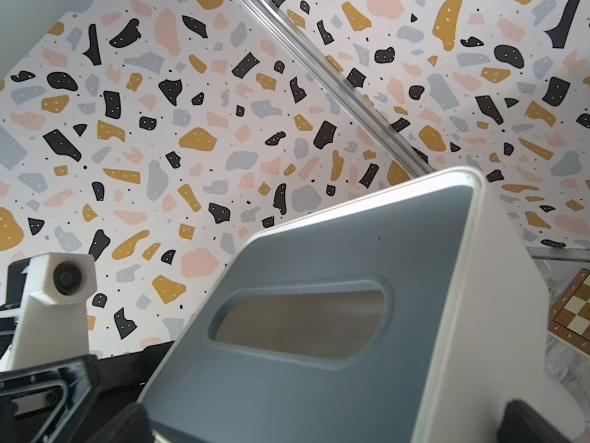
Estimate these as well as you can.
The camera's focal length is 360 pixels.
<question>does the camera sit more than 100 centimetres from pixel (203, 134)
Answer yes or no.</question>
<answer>no</answer>
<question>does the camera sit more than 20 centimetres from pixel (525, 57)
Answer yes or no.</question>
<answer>yes</answer>
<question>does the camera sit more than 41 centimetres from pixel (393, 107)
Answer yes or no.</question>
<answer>yes</answer>
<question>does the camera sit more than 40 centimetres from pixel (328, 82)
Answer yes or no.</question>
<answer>yes</answer>
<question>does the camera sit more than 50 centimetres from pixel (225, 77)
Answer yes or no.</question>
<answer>yes</answer>
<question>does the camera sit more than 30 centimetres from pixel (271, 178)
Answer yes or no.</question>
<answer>yes</answer>
